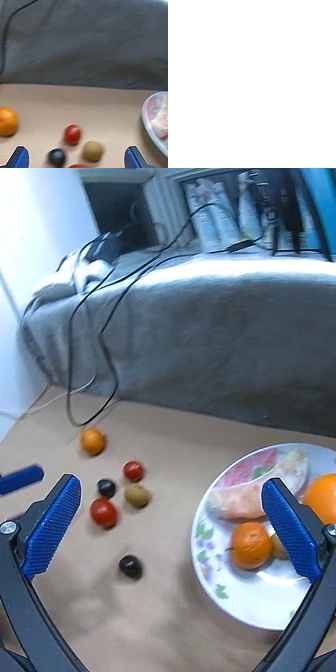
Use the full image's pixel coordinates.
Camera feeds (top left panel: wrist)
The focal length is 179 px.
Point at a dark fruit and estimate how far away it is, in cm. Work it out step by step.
Pixel: (56, 157)
Edges: (47, 153), (65, 162)
Size in the image = √((65 - 47)² + (162 - 153)²) = 20 px
Actual size ≈ 2.3 cm
Distance = focal length · actual size / size in the image = 179 · 2.3 / 20 = 20.6 cm
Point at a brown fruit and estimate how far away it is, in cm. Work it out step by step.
Pixel: (93, 151)
Edges: (82, 149), (103, 154)
Size in the image = √((103 - 82)² + (154 - 149)²) = 22 px
Actual size ≈ 2.6 cm
Distance = focal length · actual size / size in the image = 179 · 2.6 / 22 = 21.2 cm
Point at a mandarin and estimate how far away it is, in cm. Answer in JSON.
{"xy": [4, 120], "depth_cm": 20.7}
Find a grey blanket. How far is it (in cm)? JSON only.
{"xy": [80, 32], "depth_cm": 25.5}
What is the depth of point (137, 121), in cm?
27.7
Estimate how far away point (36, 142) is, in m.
0.22
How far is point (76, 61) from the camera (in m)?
0.29
